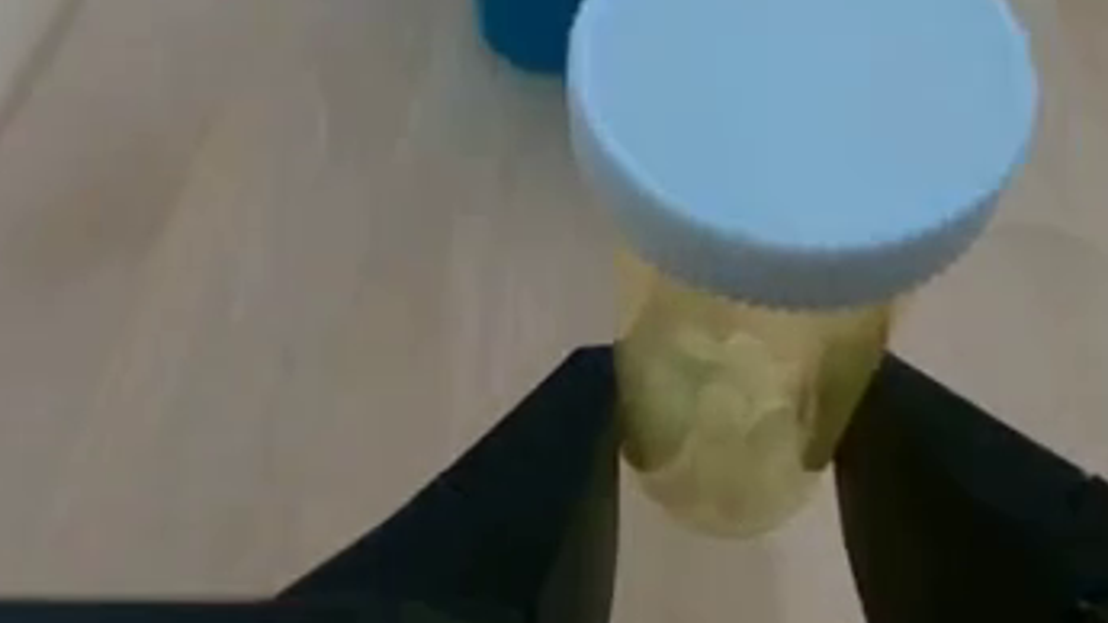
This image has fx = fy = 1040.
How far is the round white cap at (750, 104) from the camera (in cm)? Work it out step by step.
Actual size ≈ 2.6 cm
Endpoints: (573, 104), (1035, 104)
Size in pixels = 1035 - 573 = 462 px
Distance = focal length · actual size / size in pixels = 1040 · 2.6 / 462 = 5.9 cm
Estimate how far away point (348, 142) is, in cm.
25.6
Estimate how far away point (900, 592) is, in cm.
8.3
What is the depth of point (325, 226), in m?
0.239
